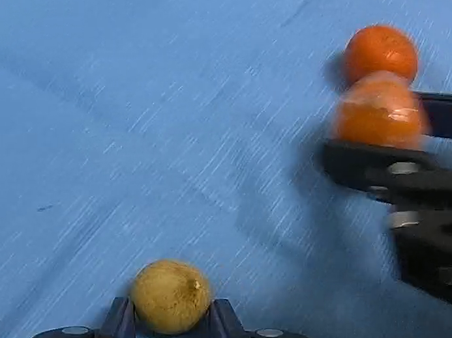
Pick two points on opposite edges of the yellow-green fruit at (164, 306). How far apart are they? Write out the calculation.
True span ~ 2.3 cm
Opposite edges: (153, 330), (186, 264)
Apparent span = sqrt((186 - 153)**2 + (330 - 264)**2) = 74 px
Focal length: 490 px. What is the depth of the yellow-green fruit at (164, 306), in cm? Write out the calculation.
Distance = focal length * true span / apparent span = 490 * 2.3 / 74 = 15.2 cm
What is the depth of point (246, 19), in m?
0.235
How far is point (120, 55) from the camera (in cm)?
22.4
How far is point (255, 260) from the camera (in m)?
0.166
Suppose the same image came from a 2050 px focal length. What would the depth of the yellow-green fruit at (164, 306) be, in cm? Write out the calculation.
Distance = focal length * true span / apparent span = 2050 * 2.3 / 74 = 63.7 cm
